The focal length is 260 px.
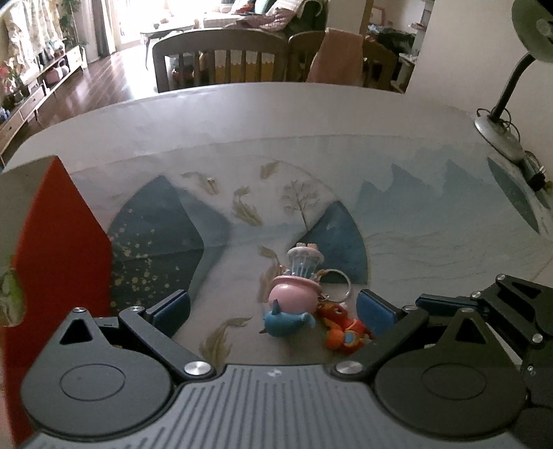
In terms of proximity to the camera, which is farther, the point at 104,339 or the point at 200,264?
the point at 200,264

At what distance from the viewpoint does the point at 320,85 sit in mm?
436

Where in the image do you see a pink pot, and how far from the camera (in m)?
(294, 299), 0.167 m

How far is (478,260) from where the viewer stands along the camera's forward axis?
0.764ft

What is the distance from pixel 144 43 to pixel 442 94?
3053mm

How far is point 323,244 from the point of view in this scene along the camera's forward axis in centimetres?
23.0

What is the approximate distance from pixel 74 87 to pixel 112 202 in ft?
11.87

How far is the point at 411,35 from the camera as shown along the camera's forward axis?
2.26m

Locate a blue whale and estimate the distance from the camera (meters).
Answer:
(285, 321), 0.160 meters

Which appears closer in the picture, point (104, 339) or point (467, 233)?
point (104, 339)

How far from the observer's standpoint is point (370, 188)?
0.28 m

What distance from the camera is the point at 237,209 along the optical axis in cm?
24.4

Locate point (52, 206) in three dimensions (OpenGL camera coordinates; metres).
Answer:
(-0.135, 0.015, -0.114)

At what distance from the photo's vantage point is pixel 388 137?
1.157 feet

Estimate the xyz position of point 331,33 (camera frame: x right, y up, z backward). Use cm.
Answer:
(20.2, 69.7, -70.7)

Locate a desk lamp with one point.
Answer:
(497,134)

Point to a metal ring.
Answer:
(334, 282)

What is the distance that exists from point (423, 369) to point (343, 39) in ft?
3.31

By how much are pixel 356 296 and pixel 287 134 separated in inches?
8.76

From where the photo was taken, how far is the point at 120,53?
2.94 m

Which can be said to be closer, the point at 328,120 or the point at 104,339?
the point at 104,339
